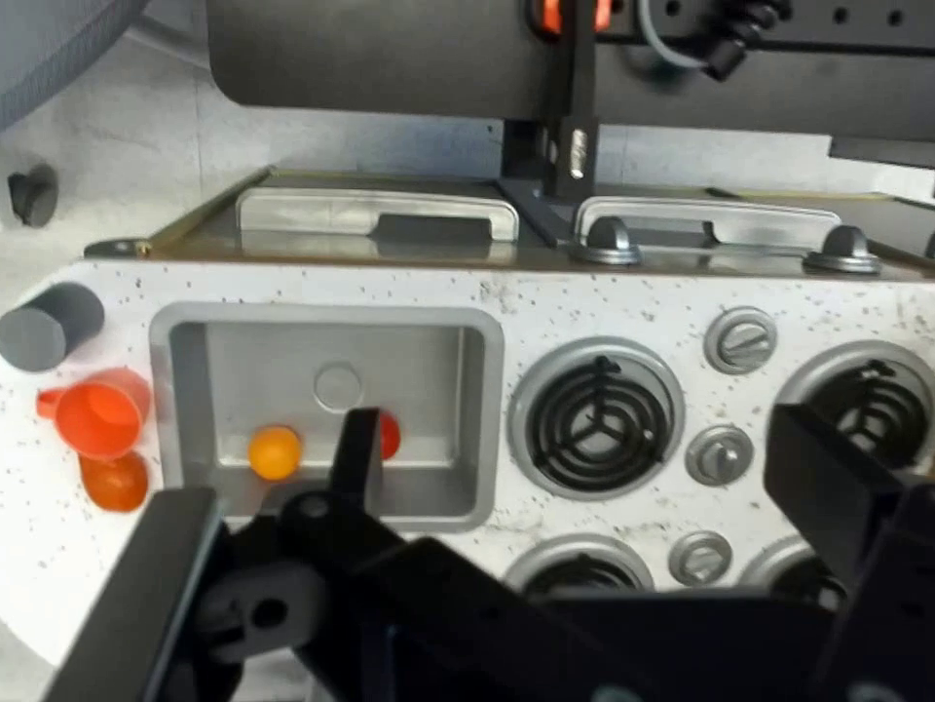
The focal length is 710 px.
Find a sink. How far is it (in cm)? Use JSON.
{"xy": [272, 363], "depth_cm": 59.6}
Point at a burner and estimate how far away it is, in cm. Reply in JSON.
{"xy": [598, 428], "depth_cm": 53.2}
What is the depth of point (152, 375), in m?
0.525
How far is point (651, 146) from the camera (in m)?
1.035
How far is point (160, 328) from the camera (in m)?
0.511
